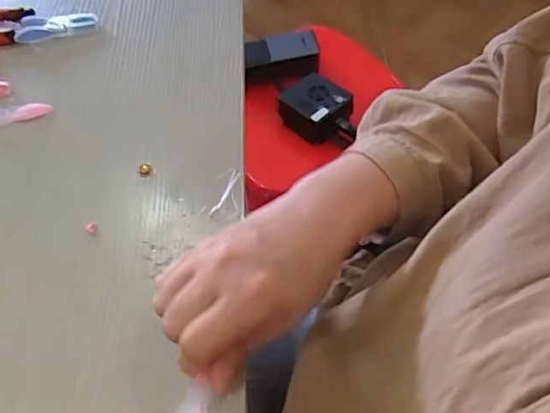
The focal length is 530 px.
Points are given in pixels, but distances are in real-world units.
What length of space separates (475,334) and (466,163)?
14.9cm

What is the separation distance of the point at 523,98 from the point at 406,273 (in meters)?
0.14

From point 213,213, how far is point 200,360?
11.5cm

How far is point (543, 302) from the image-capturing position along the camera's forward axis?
0.733 feet

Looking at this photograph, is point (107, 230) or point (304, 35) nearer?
point (107, 230)

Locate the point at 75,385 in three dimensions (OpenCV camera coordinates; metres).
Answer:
(-0.120, 0.106, 0.305)

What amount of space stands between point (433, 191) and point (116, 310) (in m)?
0.21

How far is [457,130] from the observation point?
1.168 feet

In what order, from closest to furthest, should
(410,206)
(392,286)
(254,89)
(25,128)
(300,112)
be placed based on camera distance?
1. (392,286)
2. (410,206)
3. (25,128)
4. (300,112)
5. (254,89)

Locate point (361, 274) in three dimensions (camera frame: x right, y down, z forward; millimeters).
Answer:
(63, 51, 422)

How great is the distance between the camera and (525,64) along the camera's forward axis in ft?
1.17

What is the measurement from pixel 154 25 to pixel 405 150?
0.27m

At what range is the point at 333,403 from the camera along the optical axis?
0.33 metres

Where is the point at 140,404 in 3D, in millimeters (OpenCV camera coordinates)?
(-77, 111, 294)

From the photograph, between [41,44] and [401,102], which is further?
[41,44]

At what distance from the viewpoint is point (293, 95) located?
0.72 meters

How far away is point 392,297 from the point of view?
12.39 inches

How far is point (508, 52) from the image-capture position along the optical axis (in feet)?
1.15

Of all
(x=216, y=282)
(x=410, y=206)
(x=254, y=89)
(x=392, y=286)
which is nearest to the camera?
(x=216, y=282)

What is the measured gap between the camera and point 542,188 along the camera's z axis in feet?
0.80

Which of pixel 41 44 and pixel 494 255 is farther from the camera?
pixel 41 44

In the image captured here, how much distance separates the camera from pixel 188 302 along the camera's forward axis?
0.907 feet

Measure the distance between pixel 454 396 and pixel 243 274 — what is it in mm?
104
